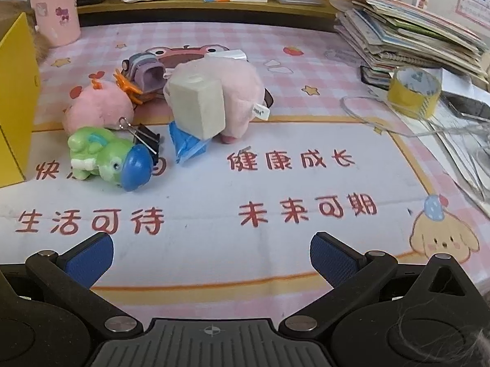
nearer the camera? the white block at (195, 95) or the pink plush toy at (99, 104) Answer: the white block
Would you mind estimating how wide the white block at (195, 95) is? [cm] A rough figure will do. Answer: about 5 centimeters
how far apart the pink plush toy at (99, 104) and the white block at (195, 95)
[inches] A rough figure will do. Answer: about 4 inches
